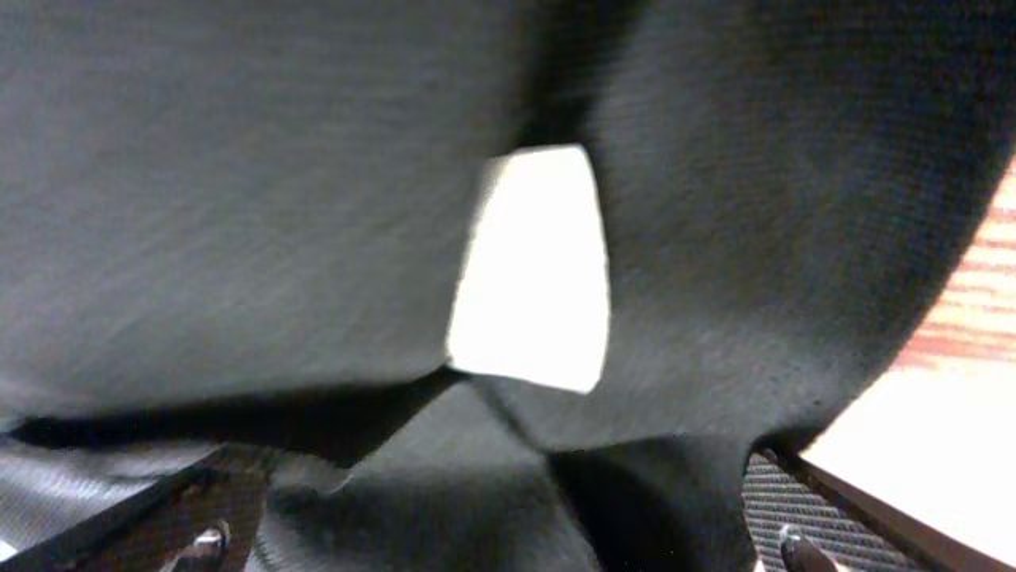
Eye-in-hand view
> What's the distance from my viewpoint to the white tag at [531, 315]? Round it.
10 cm.
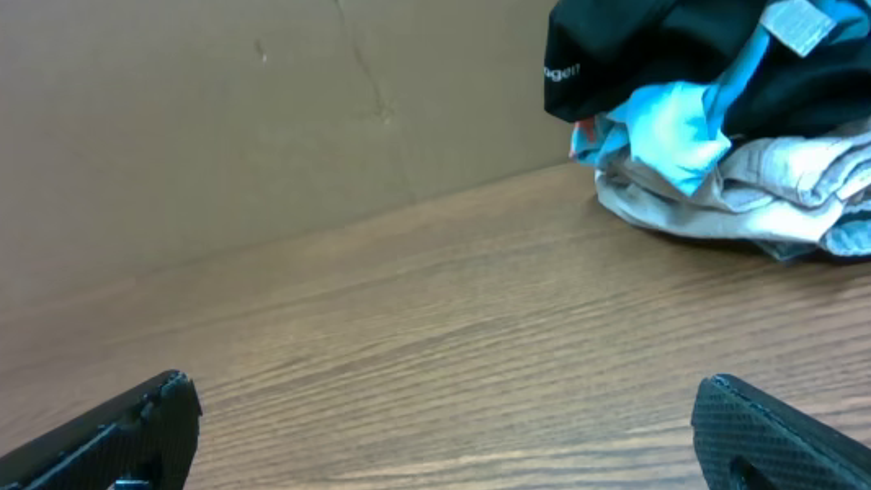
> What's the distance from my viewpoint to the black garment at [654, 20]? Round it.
35 cm.
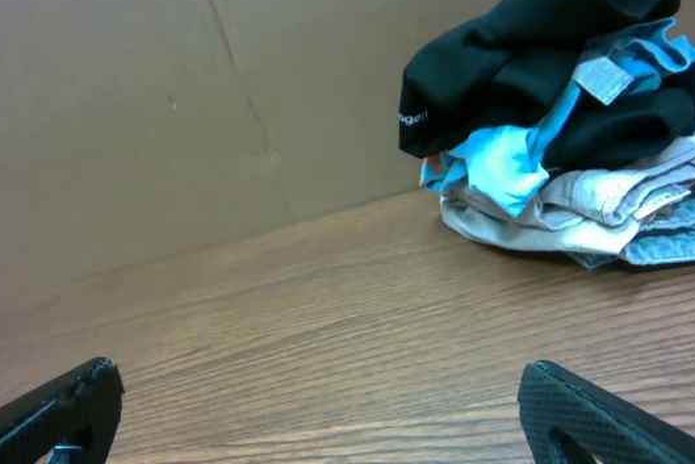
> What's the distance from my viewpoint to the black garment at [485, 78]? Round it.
36 cm.
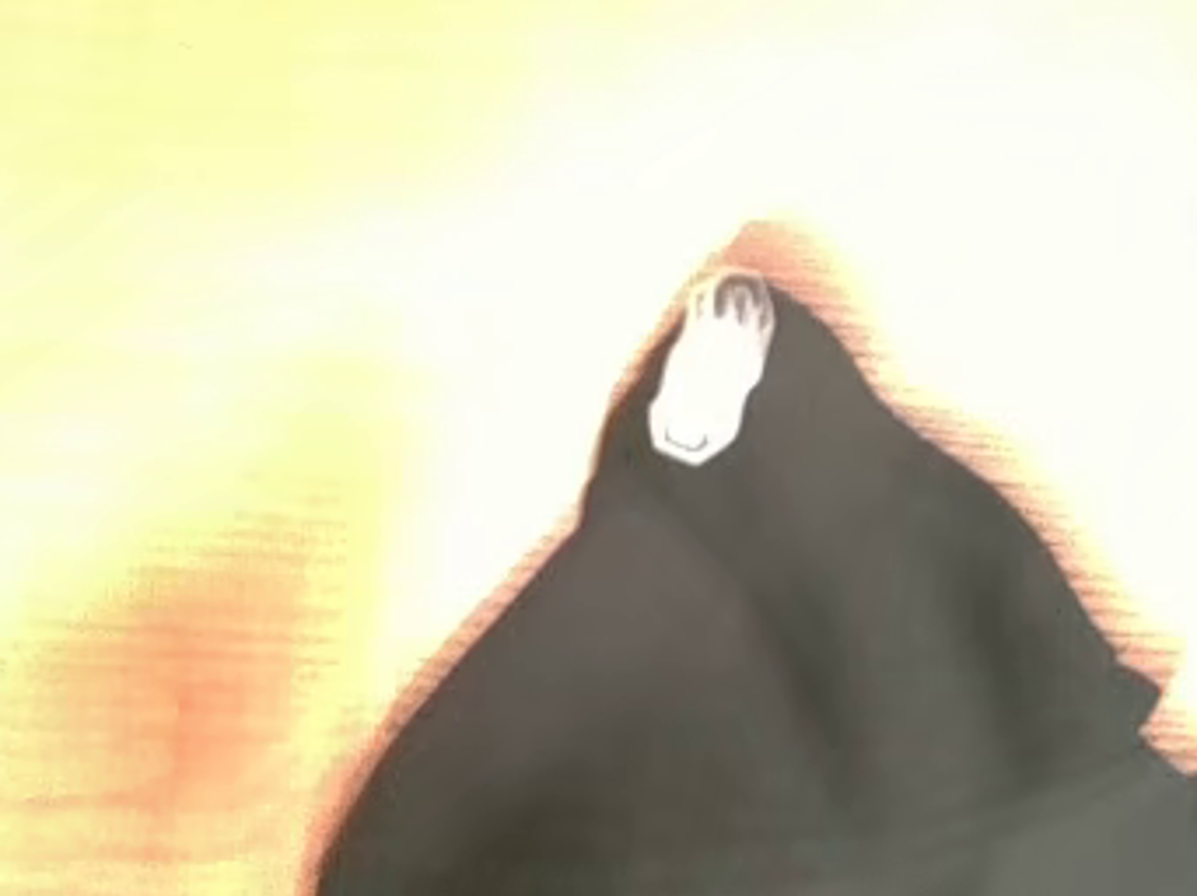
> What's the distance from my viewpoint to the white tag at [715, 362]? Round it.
26 cm.
